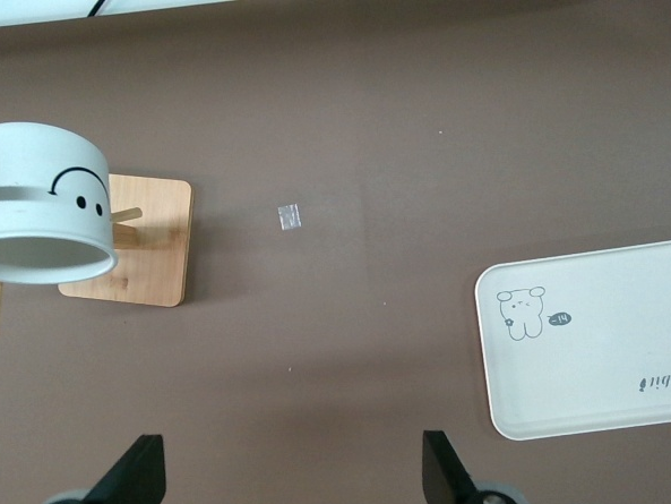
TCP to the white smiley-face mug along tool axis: 114 millimetres
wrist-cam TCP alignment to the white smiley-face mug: left: 166 millimetres, up: 93 millimetres
